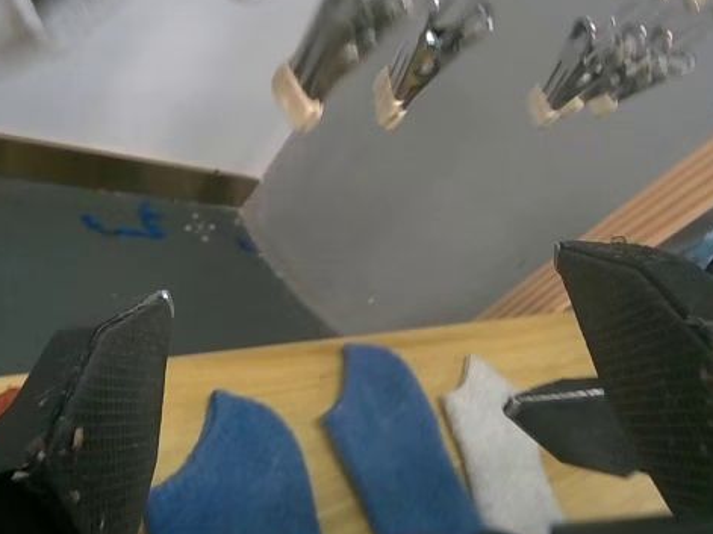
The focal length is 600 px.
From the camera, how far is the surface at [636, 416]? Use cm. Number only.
8.6
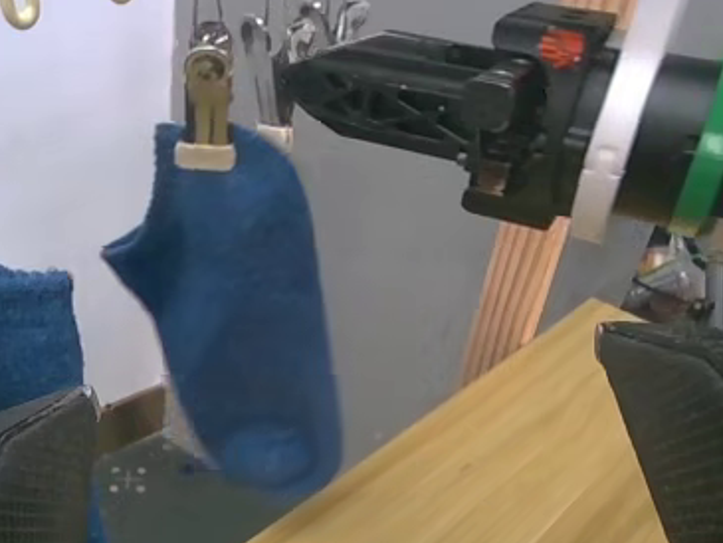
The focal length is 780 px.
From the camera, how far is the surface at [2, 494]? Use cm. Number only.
7.1
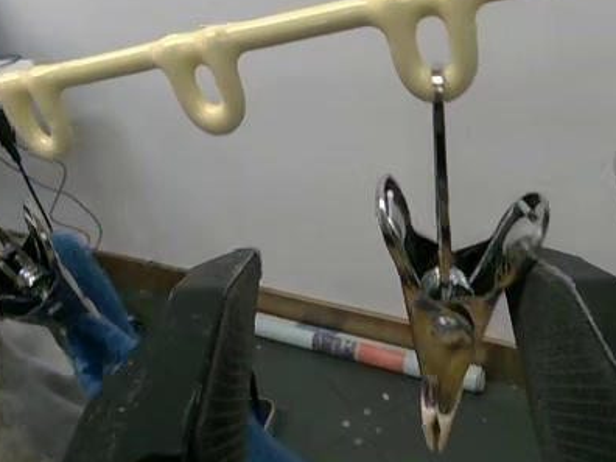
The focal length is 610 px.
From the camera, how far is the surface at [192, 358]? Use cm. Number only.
7.0
